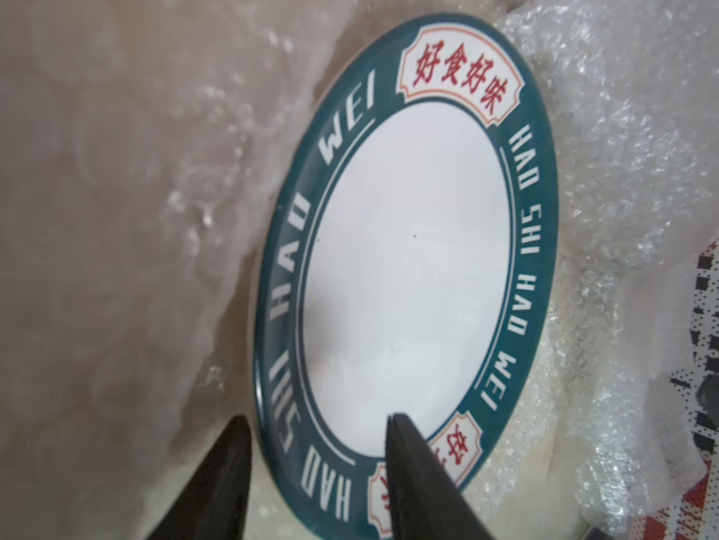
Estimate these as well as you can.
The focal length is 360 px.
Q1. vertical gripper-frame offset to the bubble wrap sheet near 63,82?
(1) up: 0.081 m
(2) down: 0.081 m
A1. 1

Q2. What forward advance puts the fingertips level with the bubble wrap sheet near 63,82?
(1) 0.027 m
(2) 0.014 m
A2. 2

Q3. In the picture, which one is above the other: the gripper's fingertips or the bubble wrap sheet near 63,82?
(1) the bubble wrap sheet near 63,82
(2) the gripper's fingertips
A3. 1

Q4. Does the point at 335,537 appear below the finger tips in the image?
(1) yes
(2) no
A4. 1

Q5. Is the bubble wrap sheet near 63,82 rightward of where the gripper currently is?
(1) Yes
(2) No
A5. 2

